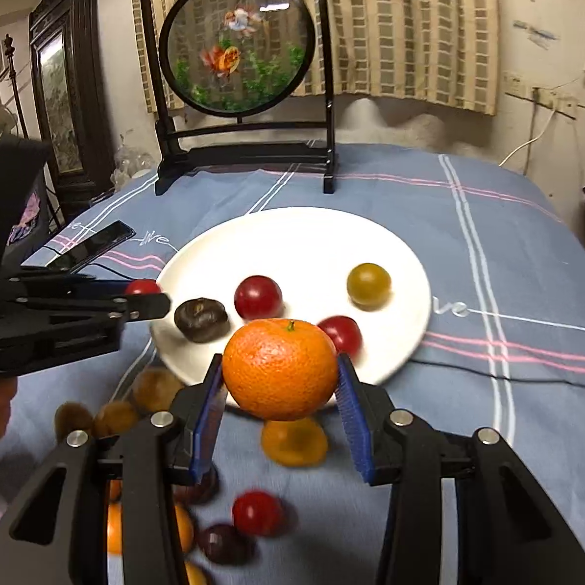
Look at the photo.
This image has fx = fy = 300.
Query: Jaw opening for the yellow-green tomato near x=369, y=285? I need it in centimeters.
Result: approx. 4.0 cm
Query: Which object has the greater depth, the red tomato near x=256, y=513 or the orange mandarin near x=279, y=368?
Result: the red tomato
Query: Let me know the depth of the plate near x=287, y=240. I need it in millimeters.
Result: approx. 353 mm
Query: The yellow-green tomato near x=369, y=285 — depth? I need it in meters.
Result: approx. 0.249 m
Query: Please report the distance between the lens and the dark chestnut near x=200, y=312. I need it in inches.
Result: approx. 9.8 in
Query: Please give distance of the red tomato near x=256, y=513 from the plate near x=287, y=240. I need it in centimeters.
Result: approx. 28.6 cm
